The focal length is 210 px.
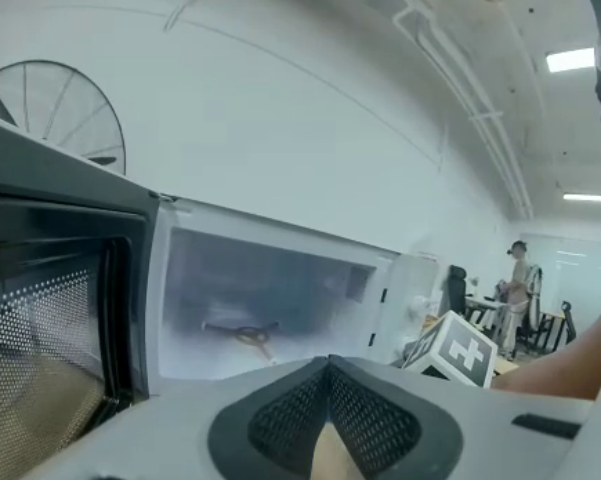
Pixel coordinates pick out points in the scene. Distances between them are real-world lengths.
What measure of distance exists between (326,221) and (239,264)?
36.89 inches

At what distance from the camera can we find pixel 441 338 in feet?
0.476

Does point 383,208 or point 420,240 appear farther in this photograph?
point 420,240

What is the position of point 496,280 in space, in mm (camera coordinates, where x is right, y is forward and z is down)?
(3774, 3001, 742)

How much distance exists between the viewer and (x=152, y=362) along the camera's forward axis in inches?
7.25

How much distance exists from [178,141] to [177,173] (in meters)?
0.164

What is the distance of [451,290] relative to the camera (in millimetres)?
1977

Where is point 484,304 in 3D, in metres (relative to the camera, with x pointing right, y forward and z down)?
(2.194, 1.894, 0.750)

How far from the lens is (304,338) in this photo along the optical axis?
405 mm

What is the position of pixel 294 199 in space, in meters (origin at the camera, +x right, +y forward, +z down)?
(-0.034, 1.236, -0.243)

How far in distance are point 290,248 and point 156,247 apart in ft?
0.469

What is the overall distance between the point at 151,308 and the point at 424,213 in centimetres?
209.5

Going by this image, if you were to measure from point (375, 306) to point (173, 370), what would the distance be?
0.990 feet

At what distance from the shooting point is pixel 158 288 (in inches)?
7.53

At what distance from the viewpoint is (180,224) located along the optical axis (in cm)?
19.7

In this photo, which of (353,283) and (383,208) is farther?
(383,208)

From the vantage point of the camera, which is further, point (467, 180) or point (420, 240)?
point (467, 180)

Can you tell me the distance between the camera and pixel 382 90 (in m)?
1.469

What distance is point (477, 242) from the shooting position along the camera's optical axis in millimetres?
2383

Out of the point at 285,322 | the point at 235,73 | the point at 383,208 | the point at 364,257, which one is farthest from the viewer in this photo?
the point at 383,208

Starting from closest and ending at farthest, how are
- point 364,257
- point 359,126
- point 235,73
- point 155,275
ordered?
point 155,275, point 364,257, point 235,73, point 359,126

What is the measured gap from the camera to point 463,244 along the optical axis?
2.183 metres

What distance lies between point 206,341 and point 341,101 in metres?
1.593
